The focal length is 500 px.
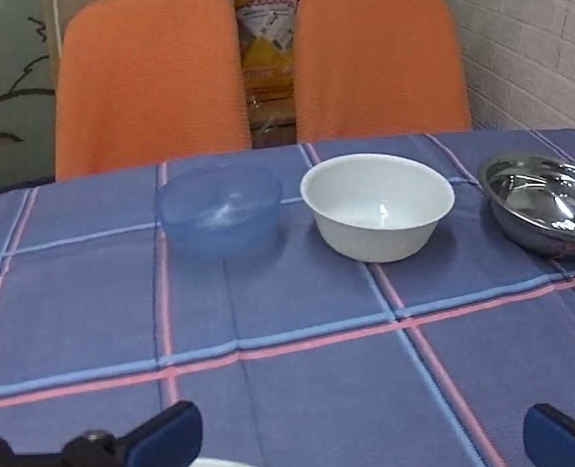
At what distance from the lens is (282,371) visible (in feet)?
0.921

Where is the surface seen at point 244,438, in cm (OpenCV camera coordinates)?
(-2.5, 10.6, 24.4)

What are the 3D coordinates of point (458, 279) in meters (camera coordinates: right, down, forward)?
(0.123, 0.032, 0.344)

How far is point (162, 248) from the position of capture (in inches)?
15.24

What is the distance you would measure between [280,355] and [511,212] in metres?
0.197

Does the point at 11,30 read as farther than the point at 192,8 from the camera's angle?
Yes

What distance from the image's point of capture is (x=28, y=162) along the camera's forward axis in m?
1.390

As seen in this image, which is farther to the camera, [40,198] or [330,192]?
[40,198]

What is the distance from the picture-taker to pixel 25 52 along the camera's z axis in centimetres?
121.8

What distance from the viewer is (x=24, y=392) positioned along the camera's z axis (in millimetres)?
270

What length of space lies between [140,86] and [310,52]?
1.052ft

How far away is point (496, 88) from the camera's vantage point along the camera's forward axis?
106.8 centimetres

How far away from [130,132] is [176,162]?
0.411m

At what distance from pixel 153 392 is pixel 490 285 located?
0.242 meters

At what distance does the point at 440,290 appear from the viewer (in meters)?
0.333

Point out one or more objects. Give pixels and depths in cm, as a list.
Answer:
- bench [354,377]: 27.5 cm

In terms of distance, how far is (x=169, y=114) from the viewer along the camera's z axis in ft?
2.822

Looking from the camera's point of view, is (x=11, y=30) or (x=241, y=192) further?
(x=11, y=30)
